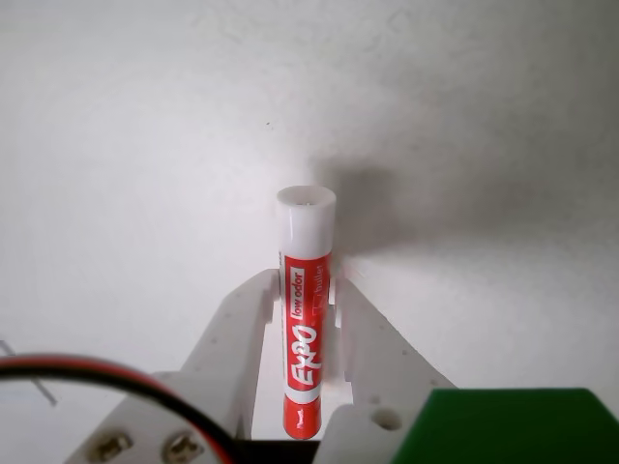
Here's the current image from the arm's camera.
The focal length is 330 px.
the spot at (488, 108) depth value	116 mm
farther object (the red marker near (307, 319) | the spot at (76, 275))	the spot at (76, 275)
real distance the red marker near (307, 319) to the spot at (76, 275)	127 mm
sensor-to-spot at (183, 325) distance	185 mm
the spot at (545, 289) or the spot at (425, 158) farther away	the spot at (545, 289)
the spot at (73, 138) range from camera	139 mm
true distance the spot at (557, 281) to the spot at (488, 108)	84 mm
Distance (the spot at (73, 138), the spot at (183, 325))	104 mm
